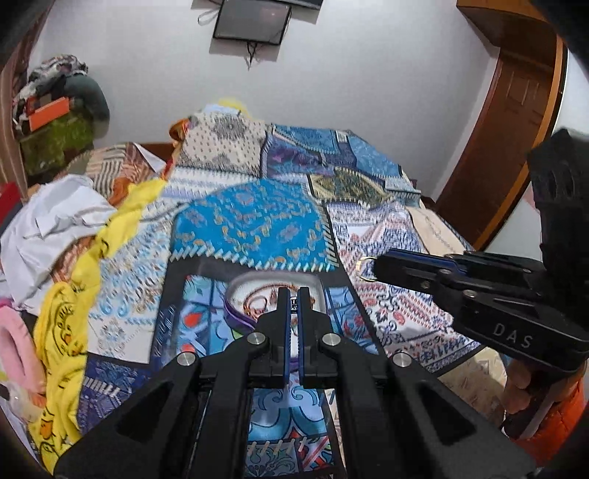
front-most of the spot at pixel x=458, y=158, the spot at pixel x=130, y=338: spot at pixel x=130, y=338
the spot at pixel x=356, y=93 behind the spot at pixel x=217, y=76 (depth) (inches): 9.1
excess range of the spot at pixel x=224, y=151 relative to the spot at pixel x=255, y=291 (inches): 12.3
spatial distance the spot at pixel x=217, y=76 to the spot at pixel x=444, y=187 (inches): 86.9
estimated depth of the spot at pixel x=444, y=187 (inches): 74.8
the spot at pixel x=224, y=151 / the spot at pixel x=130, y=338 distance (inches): 18.8
